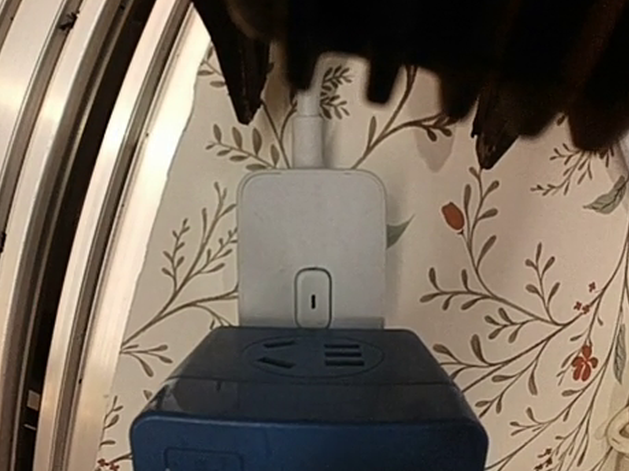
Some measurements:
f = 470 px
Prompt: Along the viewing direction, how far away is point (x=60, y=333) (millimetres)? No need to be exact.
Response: ~168 millimetres

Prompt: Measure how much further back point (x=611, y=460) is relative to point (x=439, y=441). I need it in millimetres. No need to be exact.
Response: ~115 millimetres

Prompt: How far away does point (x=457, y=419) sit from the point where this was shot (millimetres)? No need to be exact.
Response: ~68 millimetres

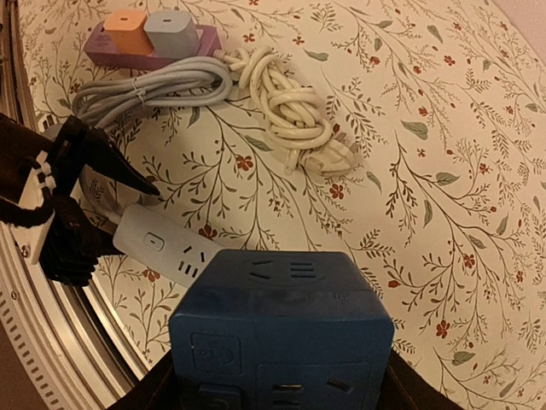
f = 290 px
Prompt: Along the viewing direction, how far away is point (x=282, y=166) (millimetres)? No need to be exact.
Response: ~264 millimetres

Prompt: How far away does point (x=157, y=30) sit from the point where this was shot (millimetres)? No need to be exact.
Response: ~206 millimetres

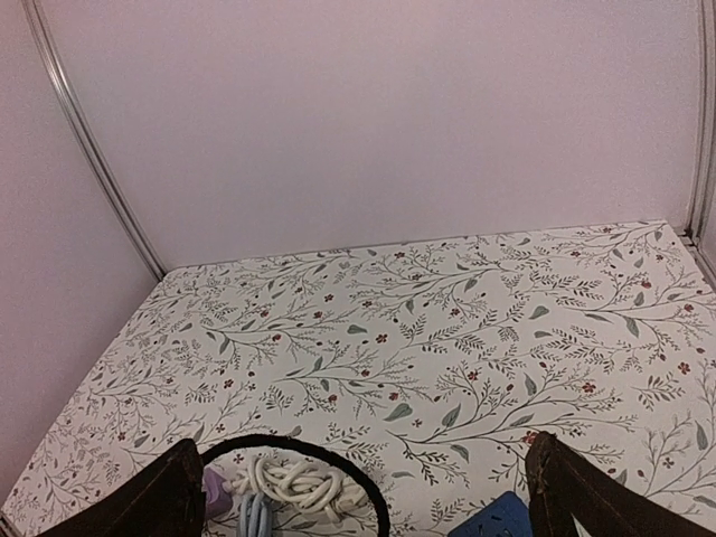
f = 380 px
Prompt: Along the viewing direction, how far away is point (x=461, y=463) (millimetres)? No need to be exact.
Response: ~341 millimetres

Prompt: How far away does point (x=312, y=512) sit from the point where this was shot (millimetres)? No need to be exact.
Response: ~315 millimetres

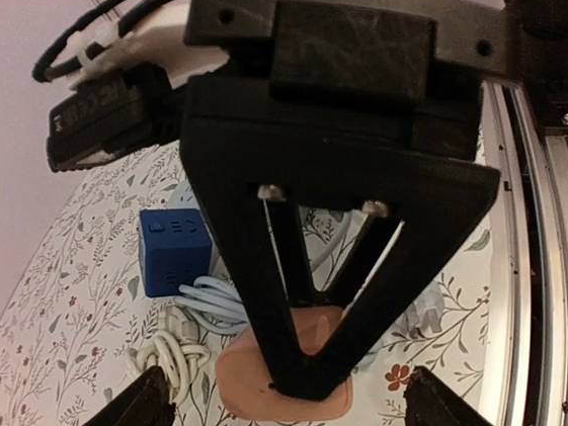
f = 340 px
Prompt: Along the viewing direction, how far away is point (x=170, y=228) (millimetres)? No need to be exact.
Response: ~294 millimetres

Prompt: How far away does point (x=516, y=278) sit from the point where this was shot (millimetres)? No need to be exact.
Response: ~213 millimetres

